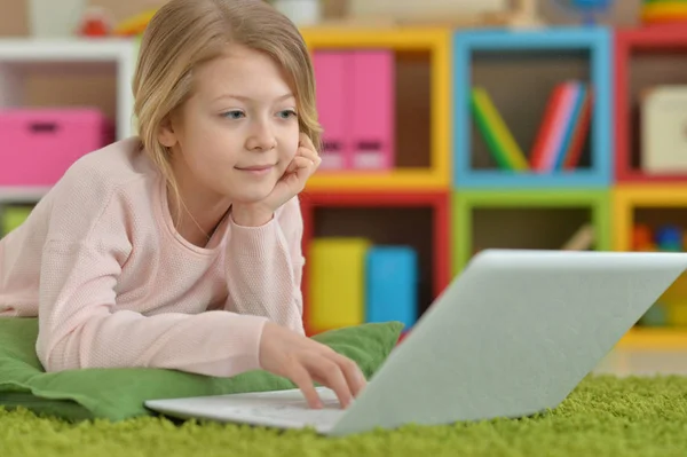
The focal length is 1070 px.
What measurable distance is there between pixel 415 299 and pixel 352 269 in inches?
7.5

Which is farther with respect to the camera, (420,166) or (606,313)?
(420,166)

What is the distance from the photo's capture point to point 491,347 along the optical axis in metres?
0.88

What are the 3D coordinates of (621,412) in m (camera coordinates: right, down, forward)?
(0.28, 0.19, 1.09)

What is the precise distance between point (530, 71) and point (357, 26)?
22.5 inches

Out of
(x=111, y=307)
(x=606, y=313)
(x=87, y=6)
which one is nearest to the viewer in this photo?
(x=606, y=313)

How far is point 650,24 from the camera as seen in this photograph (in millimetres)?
2795

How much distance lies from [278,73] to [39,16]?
2.04 m

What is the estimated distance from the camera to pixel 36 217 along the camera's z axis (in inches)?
53.5

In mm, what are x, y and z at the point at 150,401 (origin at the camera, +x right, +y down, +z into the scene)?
(-184, 165, 1023)

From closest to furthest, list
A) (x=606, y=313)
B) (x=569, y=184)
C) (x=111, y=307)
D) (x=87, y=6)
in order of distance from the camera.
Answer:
(x=606, y=313)
(x=111, y=307)
(x=569, y=184)
(x=87, y=6)

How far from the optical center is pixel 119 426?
37.0 inches

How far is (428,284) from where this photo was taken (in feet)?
10.1

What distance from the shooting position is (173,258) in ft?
4.20

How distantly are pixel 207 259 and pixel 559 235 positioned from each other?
6.37 feet

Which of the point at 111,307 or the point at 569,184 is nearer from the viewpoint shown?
the point at 111,307

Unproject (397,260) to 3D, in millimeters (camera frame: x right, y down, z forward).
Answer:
(140, 82, 2756)

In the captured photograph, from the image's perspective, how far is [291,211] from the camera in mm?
1392

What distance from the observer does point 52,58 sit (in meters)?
2.89

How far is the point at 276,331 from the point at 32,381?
275 mm

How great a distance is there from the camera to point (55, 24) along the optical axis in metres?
3.05

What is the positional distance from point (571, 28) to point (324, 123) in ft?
2.30

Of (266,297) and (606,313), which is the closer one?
(606,313)
